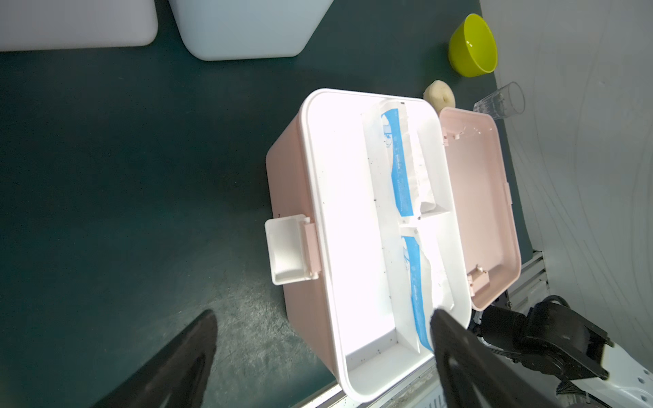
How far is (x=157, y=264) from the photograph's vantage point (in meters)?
0.22

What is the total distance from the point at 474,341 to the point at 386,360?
145mm

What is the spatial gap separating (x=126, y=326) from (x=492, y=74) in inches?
31.63

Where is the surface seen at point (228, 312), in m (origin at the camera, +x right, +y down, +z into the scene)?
(-0.104, 0.107, 0.243)

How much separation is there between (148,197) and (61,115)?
0.09 m

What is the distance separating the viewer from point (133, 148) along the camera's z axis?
21.5 centimetres

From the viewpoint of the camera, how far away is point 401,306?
0.20m

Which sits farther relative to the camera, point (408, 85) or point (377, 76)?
point (408, 85)

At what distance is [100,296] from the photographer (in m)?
0.20

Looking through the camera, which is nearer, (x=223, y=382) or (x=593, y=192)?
(x=223, y=382)

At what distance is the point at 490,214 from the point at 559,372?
212 millimetres

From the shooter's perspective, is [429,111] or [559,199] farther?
[559,199]

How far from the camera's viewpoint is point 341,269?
193mm

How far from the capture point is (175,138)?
9.15 inches

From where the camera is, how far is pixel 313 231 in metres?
0.16

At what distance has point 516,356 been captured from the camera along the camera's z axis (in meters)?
0.37

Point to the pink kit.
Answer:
(286,184)

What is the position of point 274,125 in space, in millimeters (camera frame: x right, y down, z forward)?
(-66, -93, 285)
